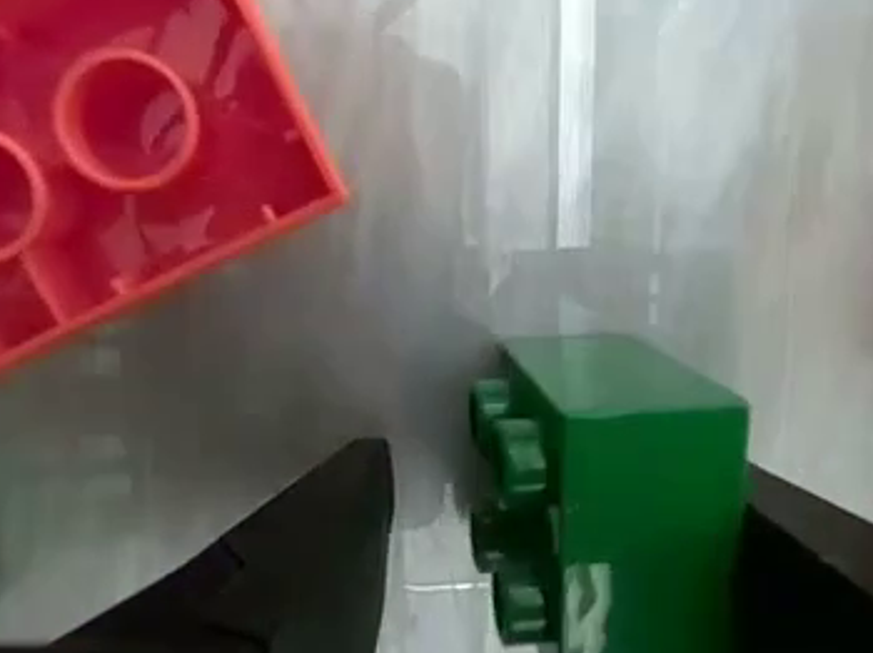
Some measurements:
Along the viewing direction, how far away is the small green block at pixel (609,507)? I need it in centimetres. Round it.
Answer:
~8 cm
